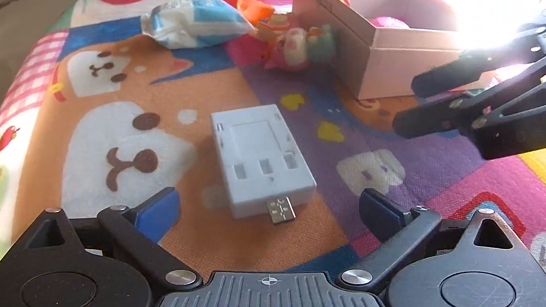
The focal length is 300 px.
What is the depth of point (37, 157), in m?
0.178
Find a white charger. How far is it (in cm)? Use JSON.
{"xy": [268, 176], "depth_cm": 16.7}
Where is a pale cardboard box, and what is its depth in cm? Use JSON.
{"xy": [377, 63], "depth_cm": 23.3}
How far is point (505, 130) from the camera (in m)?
0.094
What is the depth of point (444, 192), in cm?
18.0
